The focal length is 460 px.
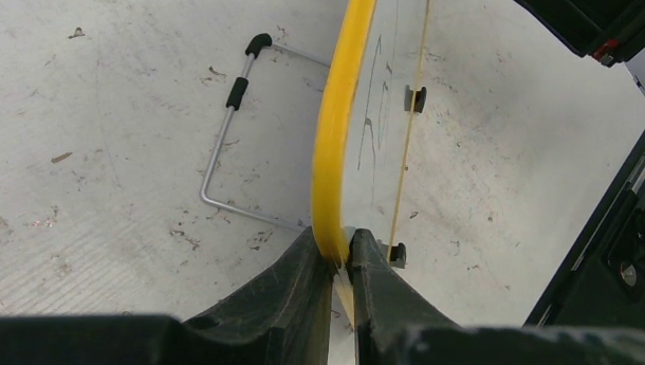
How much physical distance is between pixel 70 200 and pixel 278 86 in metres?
0.178

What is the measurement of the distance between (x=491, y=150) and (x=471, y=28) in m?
0.155

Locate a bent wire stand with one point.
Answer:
[238, 93]

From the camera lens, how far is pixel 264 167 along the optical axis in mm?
362

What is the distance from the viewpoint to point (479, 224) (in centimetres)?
44.2

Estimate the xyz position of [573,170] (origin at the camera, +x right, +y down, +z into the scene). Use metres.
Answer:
(0.308, -0.014, 0.537)

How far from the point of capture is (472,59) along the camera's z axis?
0.511 m

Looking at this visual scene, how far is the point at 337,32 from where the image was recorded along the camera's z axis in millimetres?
435

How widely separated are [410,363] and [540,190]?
52.5 centimetres

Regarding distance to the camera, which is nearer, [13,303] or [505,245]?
[13,303]

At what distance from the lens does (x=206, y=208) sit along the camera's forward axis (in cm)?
33.3

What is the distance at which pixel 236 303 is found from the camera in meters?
0.086

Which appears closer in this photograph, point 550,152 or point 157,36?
point 157,36

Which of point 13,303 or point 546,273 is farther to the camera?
point 546,273

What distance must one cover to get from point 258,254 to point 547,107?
41.4 centimetres

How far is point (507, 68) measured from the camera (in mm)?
535

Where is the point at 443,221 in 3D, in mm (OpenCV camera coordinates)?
(115, 37, 424)

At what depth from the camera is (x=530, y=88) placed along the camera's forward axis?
1.787 ft
